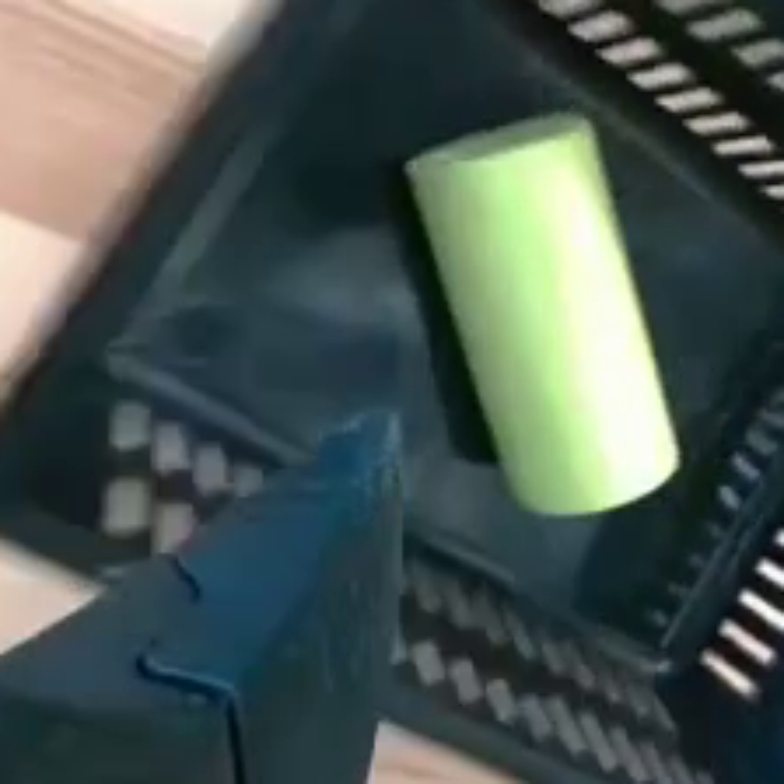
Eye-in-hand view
For this image, determine the depth of the light green cylinder block. Answer: 7 inches.
I'm wondering whether the light green cylinder block is less wide than 0.51 inches. Answer: Nope.
